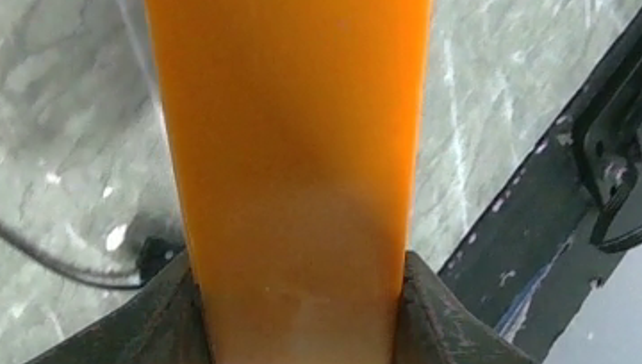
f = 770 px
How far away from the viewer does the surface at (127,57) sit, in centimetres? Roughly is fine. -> 22 centimetres
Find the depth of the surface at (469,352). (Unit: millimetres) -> 92 millimetres
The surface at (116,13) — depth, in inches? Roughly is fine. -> 9 inches
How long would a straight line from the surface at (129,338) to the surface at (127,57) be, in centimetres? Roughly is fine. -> 14 centimetres
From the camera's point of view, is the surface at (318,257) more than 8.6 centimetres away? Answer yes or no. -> yes
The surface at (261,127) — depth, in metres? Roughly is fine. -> 0.09 metres
